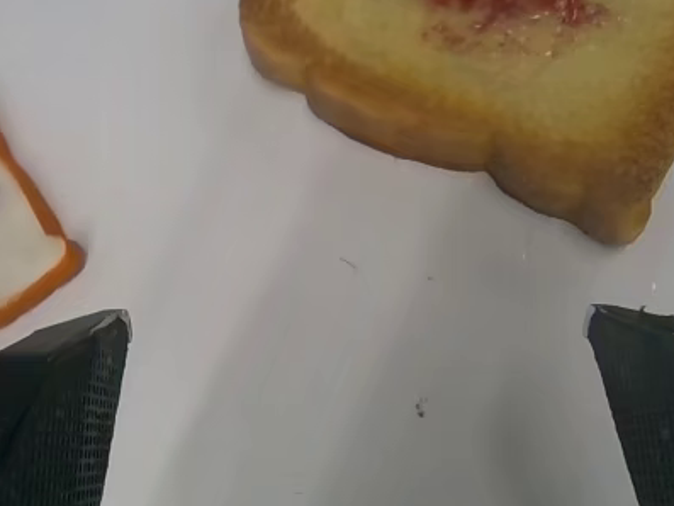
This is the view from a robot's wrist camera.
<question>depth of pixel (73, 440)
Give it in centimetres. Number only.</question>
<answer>7.9</answer>
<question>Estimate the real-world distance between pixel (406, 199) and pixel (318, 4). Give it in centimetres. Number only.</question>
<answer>6.2</answer>
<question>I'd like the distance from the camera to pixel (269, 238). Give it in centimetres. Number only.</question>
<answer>19.8</answer>
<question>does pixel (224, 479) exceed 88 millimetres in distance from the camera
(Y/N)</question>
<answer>Y</answer>
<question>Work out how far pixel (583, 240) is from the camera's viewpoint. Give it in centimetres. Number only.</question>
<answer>17.8</answer>
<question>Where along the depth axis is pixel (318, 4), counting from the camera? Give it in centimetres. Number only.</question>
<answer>19.6</answer>
